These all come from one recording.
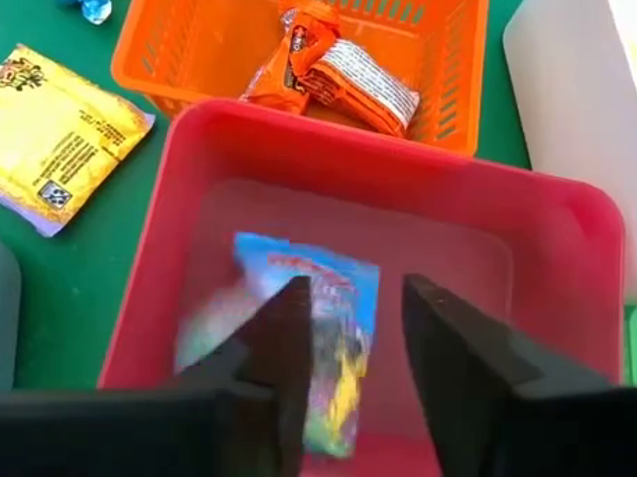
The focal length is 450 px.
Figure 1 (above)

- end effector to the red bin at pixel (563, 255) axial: 9.4 cm
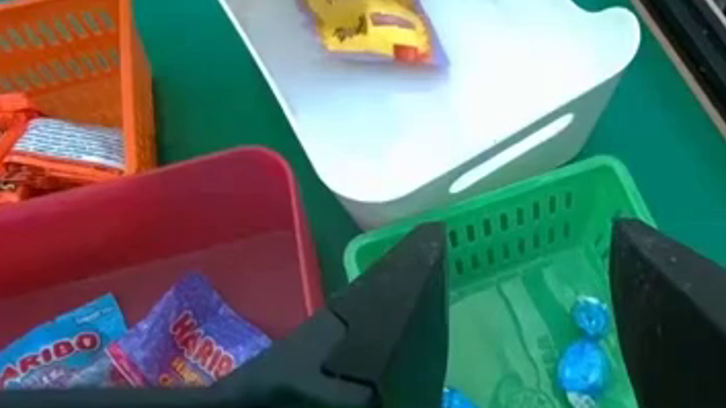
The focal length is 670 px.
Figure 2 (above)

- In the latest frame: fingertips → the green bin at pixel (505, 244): 17.3 cm
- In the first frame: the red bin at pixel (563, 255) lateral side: right
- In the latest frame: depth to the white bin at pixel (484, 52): 34.5 cm
